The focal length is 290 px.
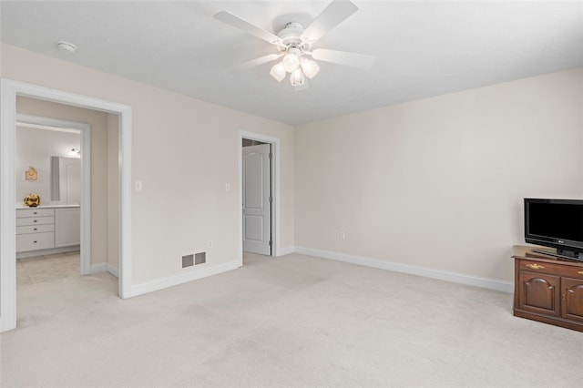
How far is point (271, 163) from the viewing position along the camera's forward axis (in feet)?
17.9

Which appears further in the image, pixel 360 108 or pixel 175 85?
pixel 360 108

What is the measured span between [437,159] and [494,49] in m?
1.65

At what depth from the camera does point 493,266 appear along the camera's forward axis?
3.61m

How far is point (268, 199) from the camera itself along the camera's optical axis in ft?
18.0

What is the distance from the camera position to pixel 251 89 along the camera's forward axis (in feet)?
12.1

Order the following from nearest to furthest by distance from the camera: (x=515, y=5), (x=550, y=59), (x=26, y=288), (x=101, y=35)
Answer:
(x=515, y=5) < (x=101, y=35) < (x=550, y=59) < (x=26, y=288)

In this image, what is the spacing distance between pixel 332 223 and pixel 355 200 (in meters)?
0.61

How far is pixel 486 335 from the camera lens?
8.04ft

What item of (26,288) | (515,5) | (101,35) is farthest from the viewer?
(26,288)

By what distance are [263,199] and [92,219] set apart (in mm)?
2751

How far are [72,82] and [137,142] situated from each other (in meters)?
0.83

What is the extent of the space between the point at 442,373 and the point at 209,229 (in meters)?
3.28

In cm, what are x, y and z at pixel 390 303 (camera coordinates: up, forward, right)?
(-119, 315, 107)

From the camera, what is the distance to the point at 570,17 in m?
2.14

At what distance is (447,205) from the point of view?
397 cm

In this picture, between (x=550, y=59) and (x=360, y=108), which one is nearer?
(x=550, y=59)

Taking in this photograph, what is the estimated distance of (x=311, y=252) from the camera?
216 inches

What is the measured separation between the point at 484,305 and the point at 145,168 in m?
4.13

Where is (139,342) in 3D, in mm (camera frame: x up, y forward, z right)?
(-1190, 2334, -1220)

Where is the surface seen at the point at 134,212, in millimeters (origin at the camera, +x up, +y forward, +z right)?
(-221, 3432, -1858)

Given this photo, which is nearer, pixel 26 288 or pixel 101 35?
pixel 101 35

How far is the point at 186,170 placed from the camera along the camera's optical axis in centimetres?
396
